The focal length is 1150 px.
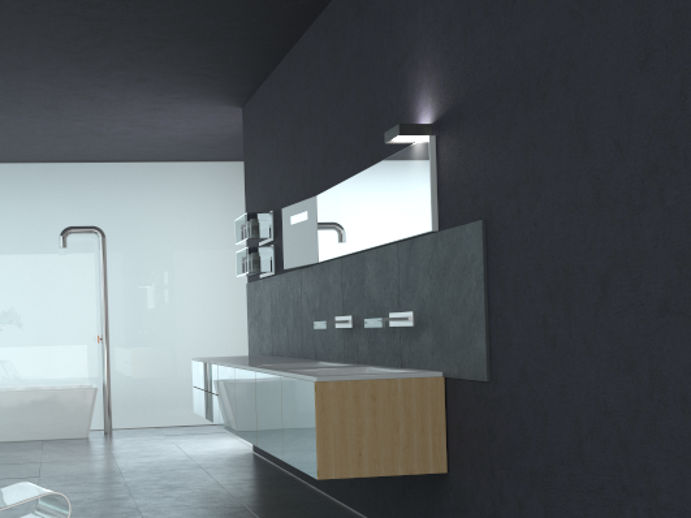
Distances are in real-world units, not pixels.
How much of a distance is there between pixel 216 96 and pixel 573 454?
7979 millimetres

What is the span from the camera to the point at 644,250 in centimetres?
431

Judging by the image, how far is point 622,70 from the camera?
447 centimetres

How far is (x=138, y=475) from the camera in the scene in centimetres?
1070

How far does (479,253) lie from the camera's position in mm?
5845

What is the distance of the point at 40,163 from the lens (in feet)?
52.3

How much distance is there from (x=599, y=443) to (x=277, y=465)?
6858mm

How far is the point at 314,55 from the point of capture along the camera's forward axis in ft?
30.7

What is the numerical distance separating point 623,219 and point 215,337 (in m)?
12.3

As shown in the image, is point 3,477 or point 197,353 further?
point 197,353

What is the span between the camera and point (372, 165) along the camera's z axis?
7626 mm

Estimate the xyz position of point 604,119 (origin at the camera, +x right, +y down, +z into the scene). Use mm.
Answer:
(995, -536, 4610)

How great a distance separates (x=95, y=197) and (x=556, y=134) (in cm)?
1192

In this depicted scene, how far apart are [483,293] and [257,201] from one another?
645 cm

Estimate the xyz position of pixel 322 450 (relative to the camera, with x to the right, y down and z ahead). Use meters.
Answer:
(-0.13, 1.04, 6.20)

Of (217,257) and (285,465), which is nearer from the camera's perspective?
(285,465)

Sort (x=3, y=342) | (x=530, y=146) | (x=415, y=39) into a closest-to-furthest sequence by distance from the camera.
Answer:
(x=530, y=146)
(x=415, y=39)
(x=3, y=342)

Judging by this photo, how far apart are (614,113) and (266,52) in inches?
242

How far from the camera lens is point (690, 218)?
158 inches

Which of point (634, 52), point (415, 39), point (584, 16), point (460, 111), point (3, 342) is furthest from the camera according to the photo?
point (3, 342)

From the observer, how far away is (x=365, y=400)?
6.28 m

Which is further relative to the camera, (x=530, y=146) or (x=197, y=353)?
(x=197, y=353)

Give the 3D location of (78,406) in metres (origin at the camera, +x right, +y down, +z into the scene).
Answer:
(-3.46, 1.91, 14.70)
